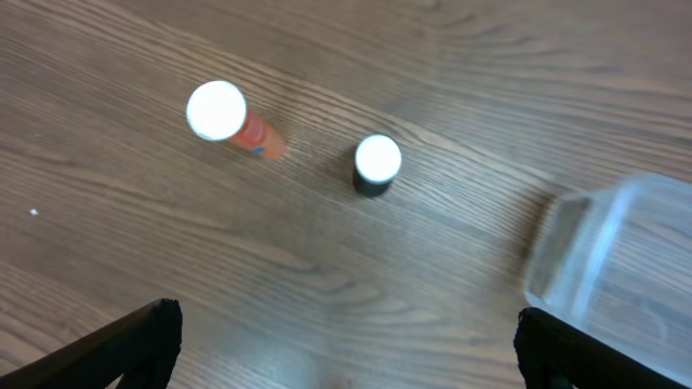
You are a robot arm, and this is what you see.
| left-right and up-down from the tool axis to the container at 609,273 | 24.6 centimetres to the right, 13.8 centimetres down. |
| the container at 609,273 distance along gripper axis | 19.1 centimetres. |
